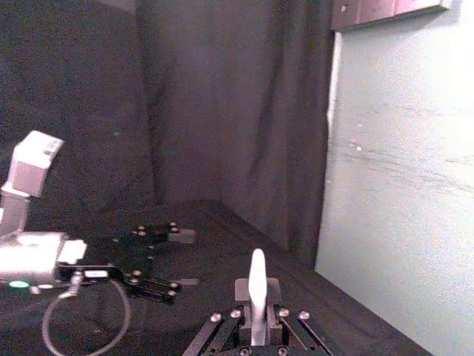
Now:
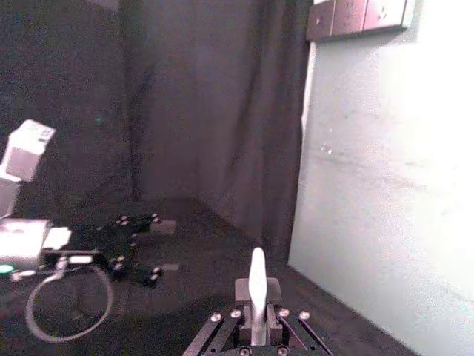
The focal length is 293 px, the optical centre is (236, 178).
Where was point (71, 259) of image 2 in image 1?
[86, 274]
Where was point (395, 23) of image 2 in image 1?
[432, 4]
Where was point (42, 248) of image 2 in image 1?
[57, 263]
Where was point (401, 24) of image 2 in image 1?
[440, 5]
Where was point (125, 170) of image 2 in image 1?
[146, 174]
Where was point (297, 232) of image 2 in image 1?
[324, 234]
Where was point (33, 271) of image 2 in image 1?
[50, 285]
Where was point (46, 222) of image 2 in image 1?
[61, 234]
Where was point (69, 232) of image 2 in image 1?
[85, 245]
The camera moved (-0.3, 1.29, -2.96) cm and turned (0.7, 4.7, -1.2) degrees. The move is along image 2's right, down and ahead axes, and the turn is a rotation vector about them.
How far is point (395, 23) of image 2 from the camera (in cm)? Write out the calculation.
Same point in image 1: (432, 4)
Lens distortion: small
With the camera's turn undone = (432, 4) rotated by (-0.7, -4.7, 1.2) degrees = (401, 21)
Disparity in x = 401 - 395 = 6 px, too small to triangulate
Depth by eye ≈ 60.4 cm
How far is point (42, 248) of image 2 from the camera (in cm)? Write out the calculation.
Same point in image 1: (57, 263)
Lens distortion: small
With the camera's turn undone = (57, 263) rotated by (-0.7, -4.7, 1.2) degrees = (19, 268)
Disparity in x = 19 - 42 = -23 px
Pixels from centre = 19 - 236 = -217 px
Depth = (focal length * move right - pixels from centre * move ahead) / disparity = (293 * (-0.3) - (-217) * (-2.96)) / (-23) = (-87.9 - 642.32) / (-23) = -730.22 / (-23) = 31.7 cm
